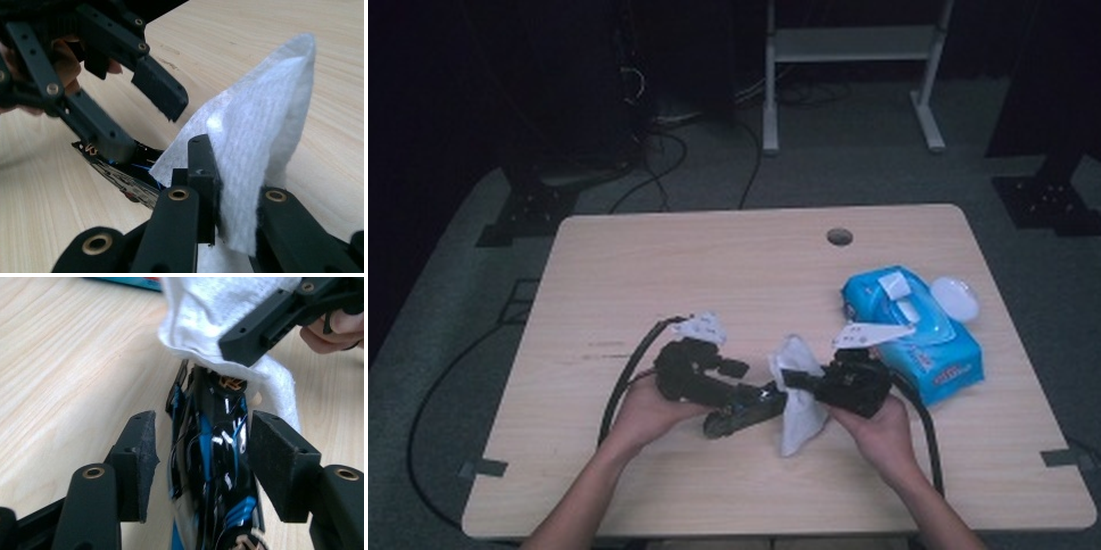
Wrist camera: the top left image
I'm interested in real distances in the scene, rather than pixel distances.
Find the distance between the spot at pixel [343, 50] and the spot at pixel [2, 74].
Answer:
29.3 cm
I need to know: is the white wet wipe seen at [256, 126] over 4 cm from the camera? (Y/N)
Answer:
Y
Compute the depth of the spot at pixel [343, 50] in camera coordinates.
Answer:
25.3 cm
